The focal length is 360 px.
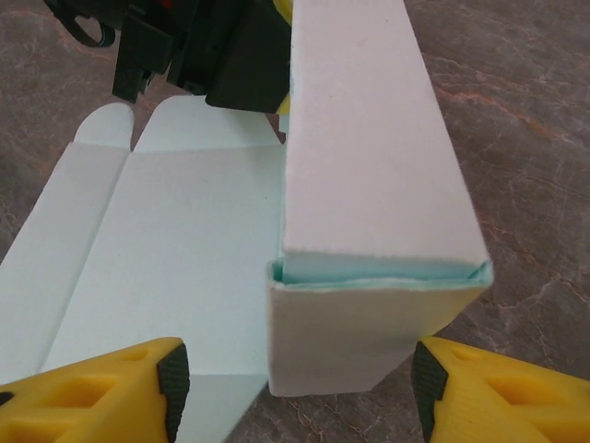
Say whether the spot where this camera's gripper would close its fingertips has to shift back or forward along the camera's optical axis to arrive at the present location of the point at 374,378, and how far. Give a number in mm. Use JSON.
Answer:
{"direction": "forward", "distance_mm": 39}

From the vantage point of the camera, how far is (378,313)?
0.245ft

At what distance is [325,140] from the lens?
3.01 inches

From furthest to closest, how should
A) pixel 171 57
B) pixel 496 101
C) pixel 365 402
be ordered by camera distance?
pixel 496 101 → pixel 365 402 → pixel 171 57

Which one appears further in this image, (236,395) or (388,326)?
(236,395)

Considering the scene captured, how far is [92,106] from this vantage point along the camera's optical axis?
12.73 inches

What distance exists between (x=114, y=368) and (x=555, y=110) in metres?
0.333

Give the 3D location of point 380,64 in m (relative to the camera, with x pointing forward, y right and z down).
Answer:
(0.093, 0.021, -0.040)

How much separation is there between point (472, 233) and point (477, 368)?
0.029m

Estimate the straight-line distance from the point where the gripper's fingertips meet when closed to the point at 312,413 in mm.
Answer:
123

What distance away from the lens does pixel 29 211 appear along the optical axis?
0.899ft

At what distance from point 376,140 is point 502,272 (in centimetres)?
18.8

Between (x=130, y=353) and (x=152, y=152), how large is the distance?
0.223 metres

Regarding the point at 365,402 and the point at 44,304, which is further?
the point at 44,304

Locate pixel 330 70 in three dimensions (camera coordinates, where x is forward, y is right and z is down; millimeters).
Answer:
(90, 8, -37)

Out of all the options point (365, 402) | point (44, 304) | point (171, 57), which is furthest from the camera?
point (44, 304)

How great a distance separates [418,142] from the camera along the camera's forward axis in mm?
78

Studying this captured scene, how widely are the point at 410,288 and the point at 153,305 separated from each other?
190 mm

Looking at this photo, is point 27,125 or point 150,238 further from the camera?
point 27,125

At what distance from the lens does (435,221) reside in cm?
6.6

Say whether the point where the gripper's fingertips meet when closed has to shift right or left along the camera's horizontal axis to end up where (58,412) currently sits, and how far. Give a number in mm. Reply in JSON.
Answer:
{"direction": "left", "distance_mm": 40}

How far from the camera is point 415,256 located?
6.3cm

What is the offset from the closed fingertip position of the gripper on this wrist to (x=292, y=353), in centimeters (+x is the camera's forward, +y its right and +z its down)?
(0.5, -0.2, 0.1)

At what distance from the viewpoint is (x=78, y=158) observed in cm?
27.6

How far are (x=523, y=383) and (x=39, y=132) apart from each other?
1.250ft

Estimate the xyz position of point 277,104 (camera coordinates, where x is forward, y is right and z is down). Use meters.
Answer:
(0.179, -0.011, -0.056)

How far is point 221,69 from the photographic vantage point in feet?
0.538
